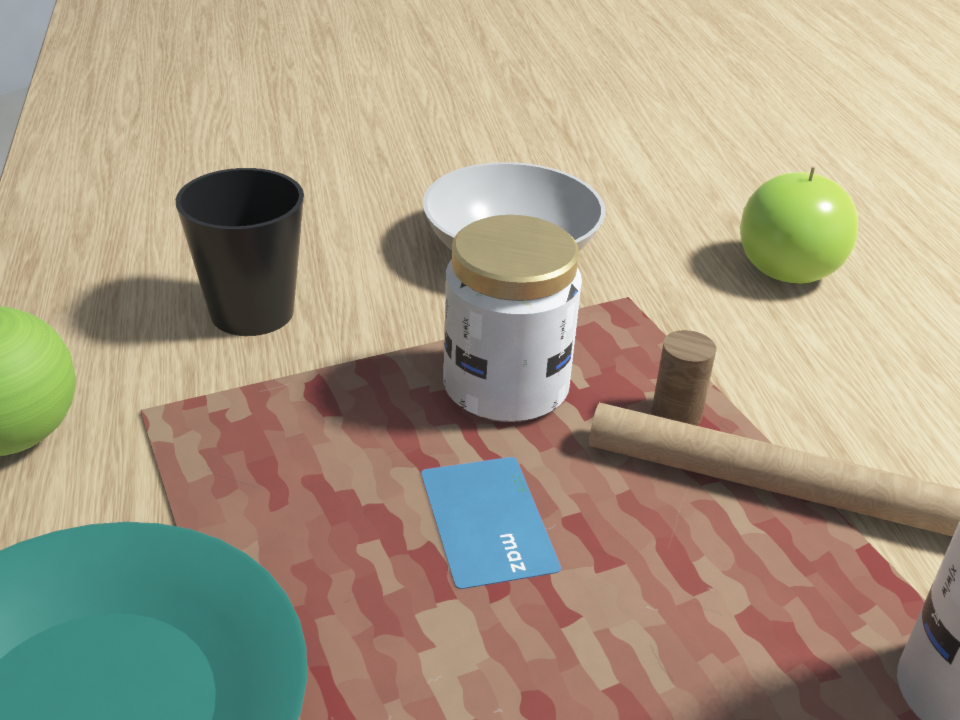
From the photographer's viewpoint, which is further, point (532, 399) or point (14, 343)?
point (532, 399)

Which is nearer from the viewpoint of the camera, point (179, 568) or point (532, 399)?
point (179, 568)

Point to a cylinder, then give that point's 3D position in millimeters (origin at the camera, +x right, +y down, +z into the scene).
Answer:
(684,376), at (114, 9, 603)

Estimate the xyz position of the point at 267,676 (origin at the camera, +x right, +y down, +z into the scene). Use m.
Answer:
(-0.091, 0.135, 0.462)

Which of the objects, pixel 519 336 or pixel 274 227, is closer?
pixel 519 336

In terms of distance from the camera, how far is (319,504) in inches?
22.30

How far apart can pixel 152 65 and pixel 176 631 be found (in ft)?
2.260

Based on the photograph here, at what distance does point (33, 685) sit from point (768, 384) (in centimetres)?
44.0

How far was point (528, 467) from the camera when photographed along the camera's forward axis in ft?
1.954

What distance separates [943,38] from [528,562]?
35.75 inches

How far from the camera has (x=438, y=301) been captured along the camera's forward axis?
0.726m

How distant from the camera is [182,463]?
58.7cm

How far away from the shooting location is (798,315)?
730mm

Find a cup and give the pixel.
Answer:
(244, 256)

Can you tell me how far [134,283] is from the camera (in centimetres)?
72.9

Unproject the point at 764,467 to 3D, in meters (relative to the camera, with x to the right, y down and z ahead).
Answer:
(0.151, 0.057, 0.573)

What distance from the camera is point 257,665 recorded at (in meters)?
0.469

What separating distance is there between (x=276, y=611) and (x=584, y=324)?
30.7 centimetres

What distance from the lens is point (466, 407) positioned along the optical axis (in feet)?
2.041
